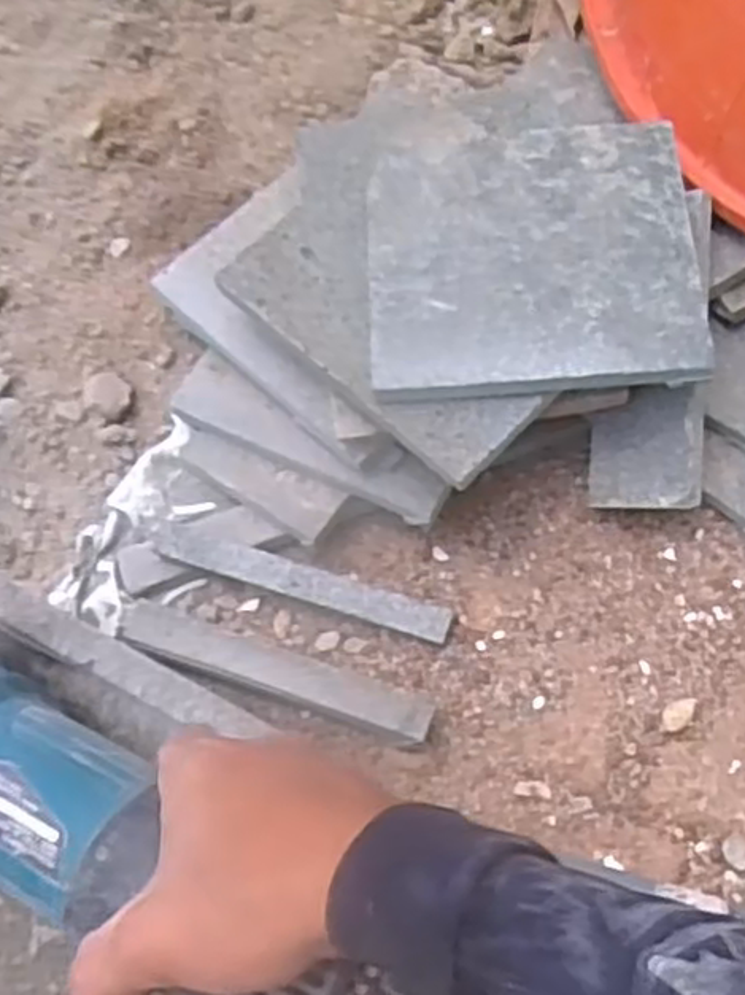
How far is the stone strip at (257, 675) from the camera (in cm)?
48.8
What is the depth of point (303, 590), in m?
0.495
